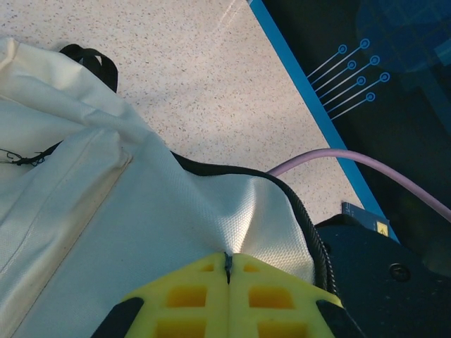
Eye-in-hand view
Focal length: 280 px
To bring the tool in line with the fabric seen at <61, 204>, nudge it left.
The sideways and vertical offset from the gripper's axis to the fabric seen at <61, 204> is 12.3 cm to the left and 4.1 cm down.
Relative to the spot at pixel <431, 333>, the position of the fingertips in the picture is higher.
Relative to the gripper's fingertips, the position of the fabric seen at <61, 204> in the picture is higher.
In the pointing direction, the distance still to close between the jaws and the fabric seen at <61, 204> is 9.6 cm.
